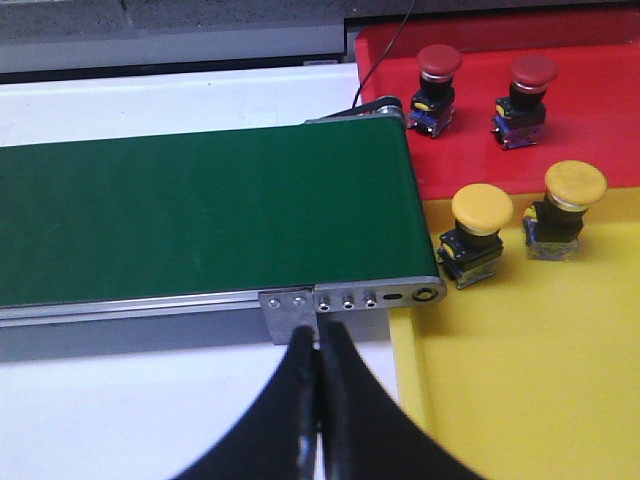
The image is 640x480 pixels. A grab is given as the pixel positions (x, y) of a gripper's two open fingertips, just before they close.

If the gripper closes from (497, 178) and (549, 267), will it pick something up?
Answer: No

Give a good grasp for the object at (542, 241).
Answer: [[519, 194], [606, 226]]

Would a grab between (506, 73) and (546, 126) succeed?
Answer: Yes

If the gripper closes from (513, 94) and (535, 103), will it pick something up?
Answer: No

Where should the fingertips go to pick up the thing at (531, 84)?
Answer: [[489, 92], [562, 105]]

